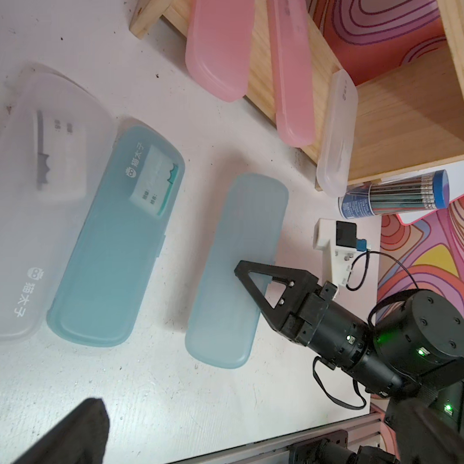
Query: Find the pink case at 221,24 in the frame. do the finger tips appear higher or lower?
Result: Lower.
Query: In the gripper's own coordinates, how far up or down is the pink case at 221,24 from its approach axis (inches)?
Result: Up by 6.1 in.
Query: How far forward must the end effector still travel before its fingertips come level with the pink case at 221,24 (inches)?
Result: Approx. 12.5 in.
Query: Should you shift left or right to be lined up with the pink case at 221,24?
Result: Left.
